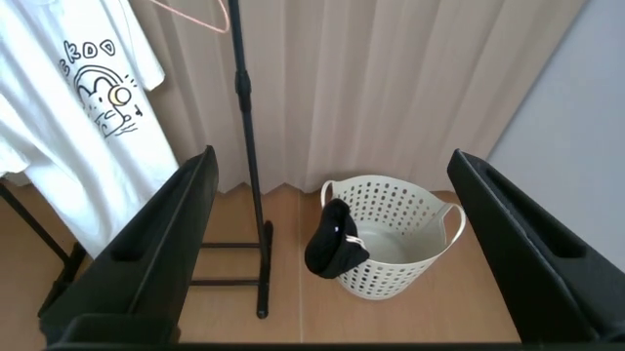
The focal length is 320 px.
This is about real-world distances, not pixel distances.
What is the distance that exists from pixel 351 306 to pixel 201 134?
85.9 centimetres

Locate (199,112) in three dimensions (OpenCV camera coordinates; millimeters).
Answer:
(-398, -227, 1136)

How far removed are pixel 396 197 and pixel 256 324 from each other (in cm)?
69.5

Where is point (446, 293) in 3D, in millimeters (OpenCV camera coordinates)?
(527, 459, 1234)

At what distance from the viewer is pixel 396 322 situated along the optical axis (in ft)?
3.76

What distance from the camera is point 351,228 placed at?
39.06 inches

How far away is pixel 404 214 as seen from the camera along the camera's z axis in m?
1.27

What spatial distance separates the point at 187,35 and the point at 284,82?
0.35 meters

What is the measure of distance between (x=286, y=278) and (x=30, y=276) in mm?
958

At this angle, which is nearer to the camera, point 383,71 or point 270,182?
point 383,71

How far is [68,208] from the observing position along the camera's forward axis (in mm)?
742

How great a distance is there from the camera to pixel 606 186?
885mm

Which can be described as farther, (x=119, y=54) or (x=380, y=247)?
(x=380, y=247)

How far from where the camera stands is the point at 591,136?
0.93 metres

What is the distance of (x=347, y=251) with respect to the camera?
0.92m

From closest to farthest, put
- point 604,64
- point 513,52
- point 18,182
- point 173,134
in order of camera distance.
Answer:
point 604,64 < point 513,52 < point 173,134 < point 18,182

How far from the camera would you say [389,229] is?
1.35 metres

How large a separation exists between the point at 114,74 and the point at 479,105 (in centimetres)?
119.2

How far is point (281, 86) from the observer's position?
1160mm

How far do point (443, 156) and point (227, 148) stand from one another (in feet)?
3.09

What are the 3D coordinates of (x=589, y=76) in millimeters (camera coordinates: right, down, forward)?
(826, -296, 939)

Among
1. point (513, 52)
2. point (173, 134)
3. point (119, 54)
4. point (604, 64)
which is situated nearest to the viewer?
point (119, 54)
